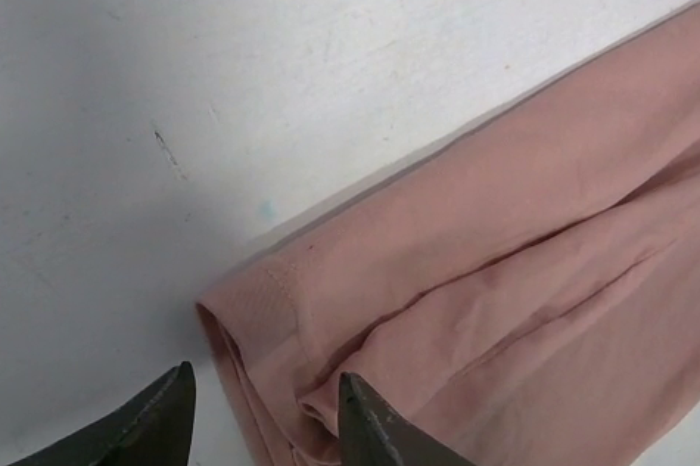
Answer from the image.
Input: How far should I advance the hand so its fingertips are level with the pink cloth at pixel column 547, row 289?
[A] 7.0 centimeters
[B] 3.3 centimeters
Output: A
Input: Does the pink cloth lie on the left-hand or right-hand side of the gripper?
[A] right
[B] left
Output: A
